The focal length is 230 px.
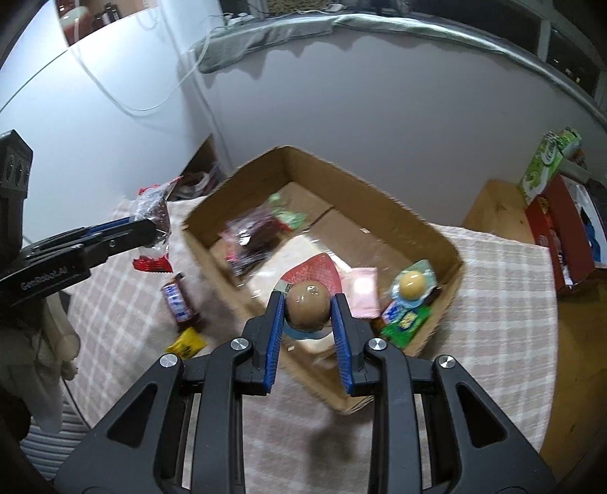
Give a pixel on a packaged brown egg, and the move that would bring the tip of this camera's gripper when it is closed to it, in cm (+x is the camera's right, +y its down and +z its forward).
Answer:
(307, 304), offset (0.0, -0.5, -1.7)

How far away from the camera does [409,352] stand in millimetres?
150

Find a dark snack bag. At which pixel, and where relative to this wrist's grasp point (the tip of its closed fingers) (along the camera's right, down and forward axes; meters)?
(254, 239), offset (-0.056, -0.037, 0.117)

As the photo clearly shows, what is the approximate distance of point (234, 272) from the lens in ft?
0.814

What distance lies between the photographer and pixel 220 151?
78.8 cm

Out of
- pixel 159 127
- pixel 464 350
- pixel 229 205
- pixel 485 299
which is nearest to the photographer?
pixel 464 350

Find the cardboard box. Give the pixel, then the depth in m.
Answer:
(379, 205), 0.228 m

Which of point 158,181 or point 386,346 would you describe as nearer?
point 386,346

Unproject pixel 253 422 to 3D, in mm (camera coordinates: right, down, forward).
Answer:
(-51, 179, 174)

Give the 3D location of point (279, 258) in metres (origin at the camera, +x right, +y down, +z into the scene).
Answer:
(-0.025, 0.018, 0.227)

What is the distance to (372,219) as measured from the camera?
0.248m

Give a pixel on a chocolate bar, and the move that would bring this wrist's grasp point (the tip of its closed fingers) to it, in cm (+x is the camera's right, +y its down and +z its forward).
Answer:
[176, 300], offset (-15.1, 3.3, 10.7)

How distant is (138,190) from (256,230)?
1.476ft

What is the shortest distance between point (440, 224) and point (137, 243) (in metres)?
0.968

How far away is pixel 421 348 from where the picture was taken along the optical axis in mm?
138

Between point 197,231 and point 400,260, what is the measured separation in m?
0.235

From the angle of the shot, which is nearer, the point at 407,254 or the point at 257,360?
the point at 257,360

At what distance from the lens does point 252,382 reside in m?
0.064

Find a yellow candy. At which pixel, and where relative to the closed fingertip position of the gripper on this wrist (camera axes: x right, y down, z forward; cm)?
(186, 344), offset (-13.2, 7.7, 8.5)

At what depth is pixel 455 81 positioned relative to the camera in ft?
1.246

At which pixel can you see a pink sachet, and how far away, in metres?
[364,292], 0.180 metres

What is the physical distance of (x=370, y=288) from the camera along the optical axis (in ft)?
0.595

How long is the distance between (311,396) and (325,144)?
659 millimetres
